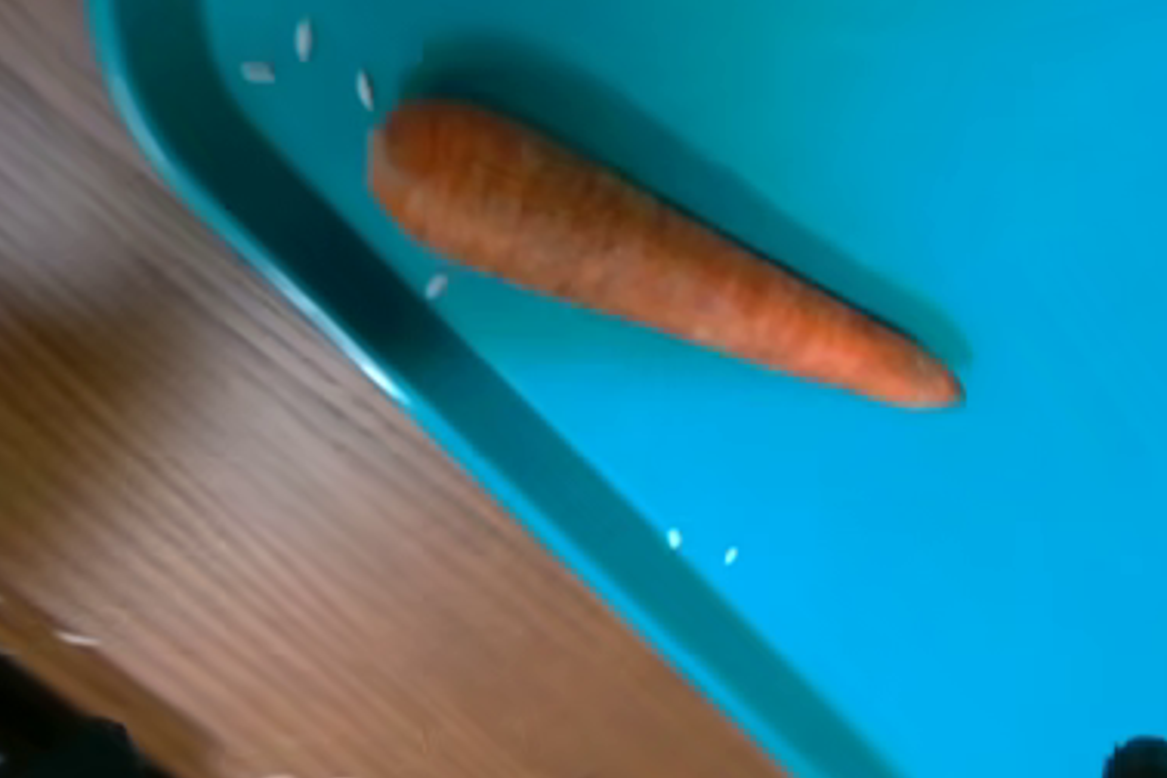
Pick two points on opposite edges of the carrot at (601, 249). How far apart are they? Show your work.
Actual size ≈ 12.2 cm
Endpoints: (374, 136), (915, 406)
Apparent size = √((915 - 374)² + (406 - 136)²) = 605 px
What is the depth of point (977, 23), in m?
0.188
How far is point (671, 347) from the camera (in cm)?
21.9
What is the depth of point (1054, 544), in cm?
25.0
